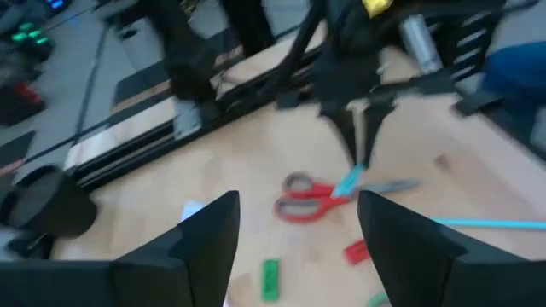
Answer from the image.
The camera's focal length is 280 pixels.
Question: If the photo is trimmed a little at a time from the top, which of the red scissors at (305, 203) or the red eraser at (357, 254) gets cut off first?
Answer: the red scissors

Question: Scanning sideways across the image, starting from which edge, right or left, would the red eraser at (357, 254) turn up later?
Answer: left

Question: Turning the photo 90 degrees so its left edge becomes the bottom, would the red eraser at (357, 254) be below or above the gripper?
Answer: above

